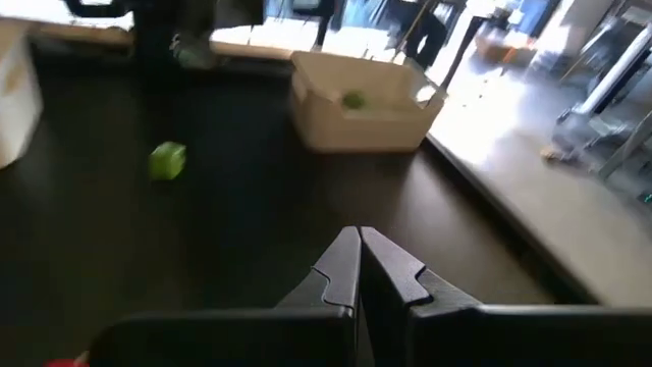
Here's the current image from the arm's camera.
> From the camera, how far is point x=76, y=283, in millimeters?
It's roughly 228 millimeters from the lens.
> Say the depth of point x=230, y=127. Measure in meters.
About 0.416 meters from the camera.
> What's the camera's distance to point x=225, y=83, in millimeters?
Estimated at 502 millimeters.
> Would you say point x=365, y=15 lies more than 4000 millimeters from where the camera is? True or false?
False
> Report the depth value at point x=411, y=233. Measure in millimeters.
Depth: 347 millimeters.
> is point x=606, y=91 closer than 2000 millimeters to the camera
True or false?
False
